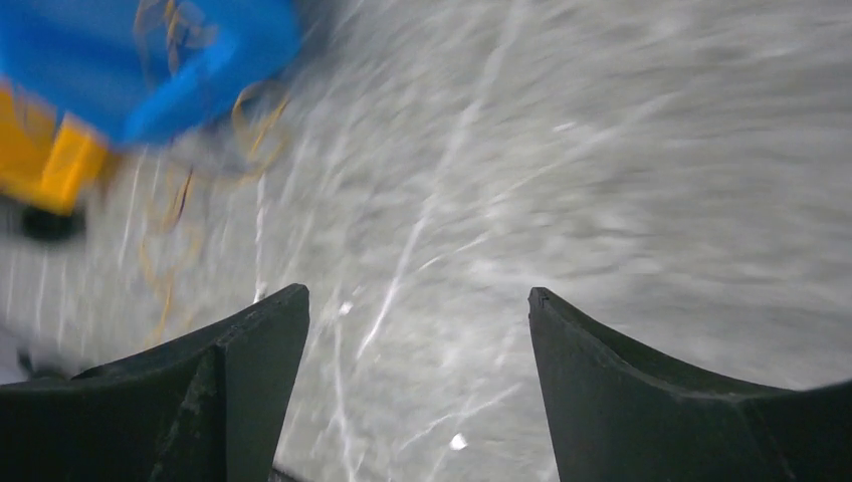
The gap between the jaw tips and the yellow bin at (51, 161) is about 41.3 centimetres.
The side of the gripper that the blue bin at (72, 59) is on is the left.
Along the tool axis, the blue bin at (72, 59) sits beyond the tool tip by 19.3 centimetres.
